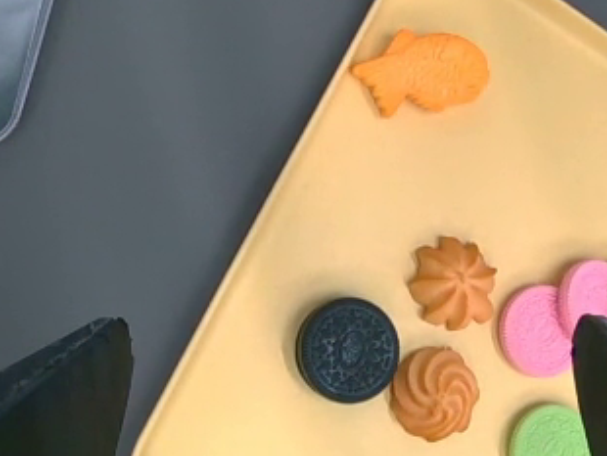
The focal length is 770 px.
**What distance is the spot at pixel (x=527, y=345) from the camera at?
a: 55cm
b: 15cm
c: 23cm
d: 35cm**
d

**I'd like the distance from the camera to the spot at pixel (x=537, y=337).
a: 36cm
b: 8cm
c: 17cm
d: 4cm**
a

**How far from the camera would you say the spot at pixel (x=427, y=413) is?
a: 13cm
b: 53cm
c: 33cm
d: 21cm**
c

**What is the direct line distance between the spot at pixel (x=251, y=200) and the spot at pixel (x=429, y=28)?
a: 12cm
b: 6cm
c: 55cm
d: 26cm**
a

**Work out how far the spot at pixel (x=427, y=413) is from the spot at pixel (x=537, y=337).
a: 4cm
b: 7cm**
b

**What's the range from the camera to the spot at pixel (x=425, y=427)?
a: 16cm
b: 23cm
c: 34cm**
c

